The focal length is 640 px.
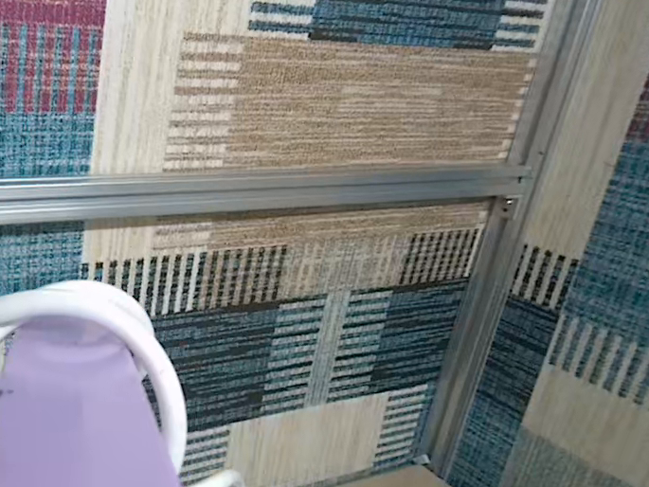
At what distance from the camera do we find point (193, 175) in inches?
23.63

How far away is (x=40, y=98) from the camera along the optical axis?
1.507 feet

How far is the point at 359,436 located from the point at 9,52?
65.5 cm

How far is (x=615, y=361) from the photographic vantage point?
871mm

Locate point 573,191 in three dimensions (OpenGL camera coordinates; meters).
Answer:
(0.257, 0.049, -0.900)

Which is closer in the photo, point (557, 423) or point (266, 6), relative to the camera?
point (266, 6)

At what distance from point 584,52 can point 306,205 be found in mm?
377

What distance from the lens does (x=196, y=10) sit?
1.802 feet

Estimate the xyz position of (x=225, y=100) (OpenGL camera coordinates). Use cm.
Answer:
(-9.1, 12.2, -60.2)

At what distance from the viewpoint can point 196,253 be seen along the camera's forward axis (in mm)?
634

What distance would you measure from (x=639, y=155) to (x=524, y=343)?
228 millimetres

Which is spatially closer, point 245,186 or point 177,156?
point 177,156

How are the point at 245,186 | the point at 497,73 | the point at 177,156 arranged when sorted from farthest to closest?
the point at 497,73, the point at 245,186, the point at 177,156

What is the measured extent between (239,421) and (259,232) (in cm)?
21.3

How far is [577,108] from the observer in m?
0.89

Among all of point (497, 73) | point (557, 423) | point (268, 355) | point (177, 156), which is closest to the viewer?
point (177, 156)

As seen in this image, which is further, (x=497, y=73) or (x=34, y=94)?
(x=497, y=73)

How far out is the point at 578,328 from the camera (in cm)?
89.7

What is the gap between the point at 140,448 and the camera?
0.10 metres

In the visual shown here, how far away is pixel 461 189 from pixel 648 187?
171 millimetres

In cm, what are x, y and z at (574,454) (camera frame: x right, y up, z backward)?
(27.3, -23.9, -90.3)

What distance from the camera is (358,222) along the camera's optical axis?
2.562 ft

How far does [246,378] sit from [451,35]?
394 millimetres
